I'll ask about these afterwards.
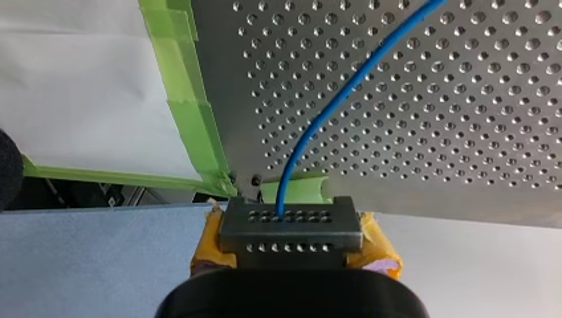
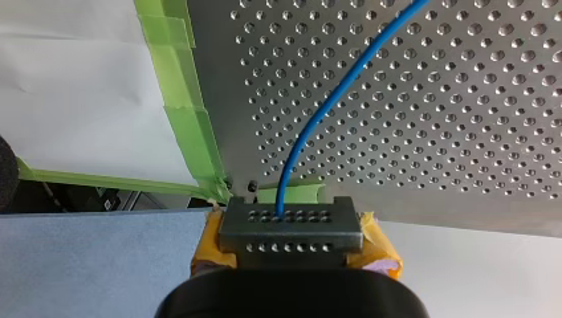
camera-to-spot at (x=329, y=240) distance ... 114 mm
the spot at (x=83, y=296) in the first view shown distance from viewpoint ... 627 mm
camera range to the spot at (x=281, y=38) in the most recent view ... 308 mm
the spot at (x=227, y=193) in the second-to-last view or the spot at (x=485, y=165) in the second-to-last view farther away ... the spot at (x=227, y=193) in the second-to-last view
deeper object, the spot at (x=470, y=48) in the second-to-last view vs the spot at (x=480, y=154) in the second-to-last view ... the spot at (x=480, y=154) in the second-to-last view
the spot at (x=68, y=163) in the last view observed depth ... 508 mm
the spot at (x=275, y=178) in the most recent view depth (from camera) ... 439 mm
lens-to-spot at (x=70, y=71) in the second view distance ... 388 mm
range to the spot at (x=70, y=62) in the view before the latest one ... 387 mm
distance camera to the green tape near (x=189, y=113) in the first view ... 397 mm
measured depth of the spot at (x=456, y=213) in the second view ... 426 mm
